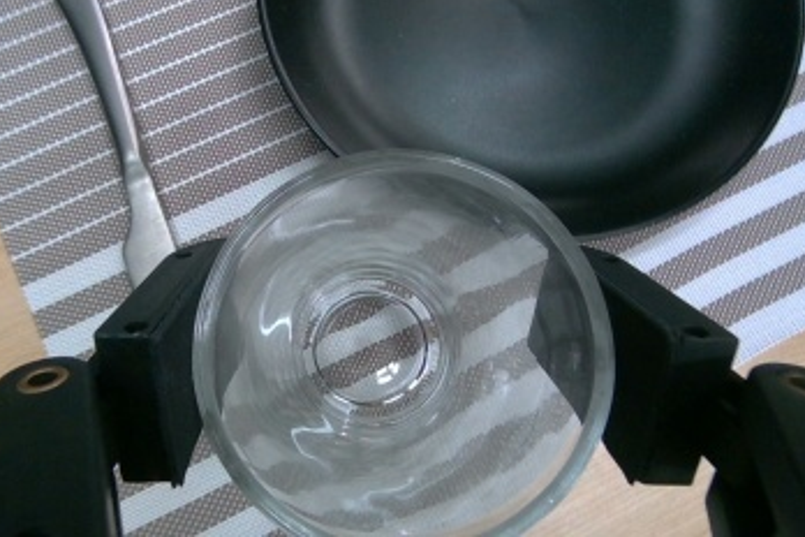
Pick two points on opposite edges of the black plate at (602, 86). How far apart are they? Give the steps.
Real span ≈ 17.9 cm
Edge pixels: (299, 108), (783, 108)
Span in the image = 783 - 299 = 484 px
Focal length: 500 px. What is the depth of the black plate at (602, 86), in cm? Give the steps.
Depth = focal length × real span / span in the image = 500 × 17.9 / 484 = 18.5 cm
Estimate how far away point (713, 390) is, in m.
0.071
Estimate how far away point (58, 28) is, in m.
0.214
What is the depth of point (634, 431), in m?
0.077
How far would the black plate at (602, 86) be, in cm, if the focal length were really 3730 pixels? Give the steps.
Depth = focal length × real span / span in the image = 3730 × 17.9 / 484 = 137.9 cm
